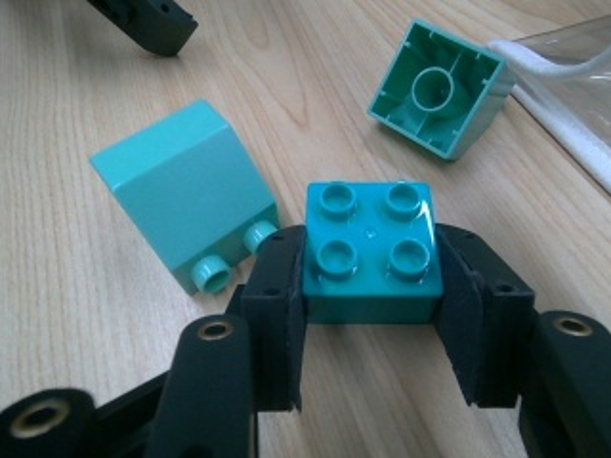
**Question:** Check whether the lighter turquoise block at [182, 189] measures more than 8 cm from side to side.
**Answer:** no

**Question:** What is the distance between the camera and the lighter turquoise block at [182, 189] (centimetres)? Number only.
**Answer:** 9.8

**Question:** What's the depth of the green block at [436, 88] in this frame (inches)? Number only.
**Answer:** 5.1

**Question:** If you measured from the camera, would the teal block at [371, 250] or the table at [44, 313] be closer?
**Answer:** teal block

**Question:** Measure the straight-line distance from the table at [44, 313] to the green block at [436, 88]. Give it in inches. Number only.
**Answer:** 5.1

